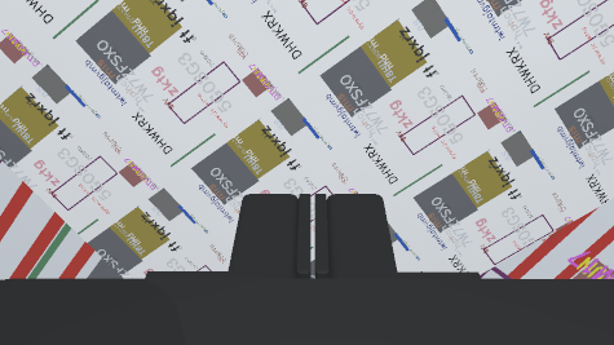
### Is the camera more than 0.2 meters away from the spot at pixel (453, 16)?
yes

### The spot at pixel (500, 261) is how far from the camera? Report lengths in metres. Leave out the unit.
0.284

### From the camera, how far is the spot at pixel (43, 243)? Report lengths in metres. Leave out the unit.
0.282

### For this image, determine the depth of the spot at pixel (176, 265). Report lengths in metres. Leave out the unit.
0.286

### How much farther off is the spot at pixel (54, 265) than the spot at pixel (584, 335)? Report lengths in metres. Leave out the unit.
0.217

